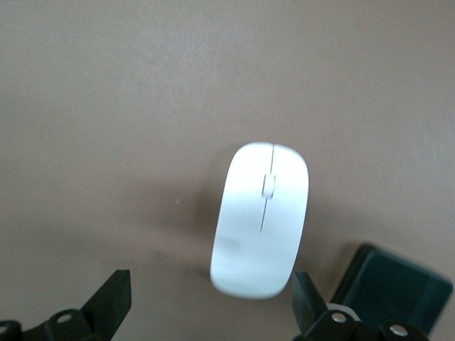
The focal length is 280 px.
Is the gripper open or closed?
Open
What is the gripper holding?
The gripper isn't holding anything.
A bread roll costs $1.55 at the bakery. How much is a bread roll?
A bread roll costs $1.55.
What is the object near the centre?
A white computer mouse
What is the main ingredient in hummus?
Chickpeas
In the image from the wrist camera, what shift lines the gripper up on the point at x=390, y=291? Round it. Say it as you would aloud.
right by thirteen centimetres / down by three centimetres
